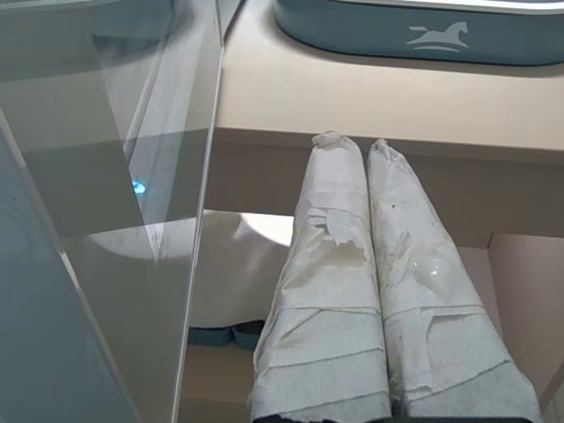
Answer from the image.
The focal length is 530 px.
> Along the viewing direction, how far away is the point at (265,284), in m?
0.705 metres
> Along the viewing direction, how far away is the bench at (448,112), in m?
0.433 metres
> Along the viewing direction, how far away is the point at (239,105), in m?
0.447 metres
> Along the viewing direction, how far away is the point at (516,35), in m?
0.462 metres
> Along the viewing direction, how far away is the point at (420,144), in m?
0.408 metres
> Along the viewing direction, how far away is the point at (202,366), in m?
0.819 metres
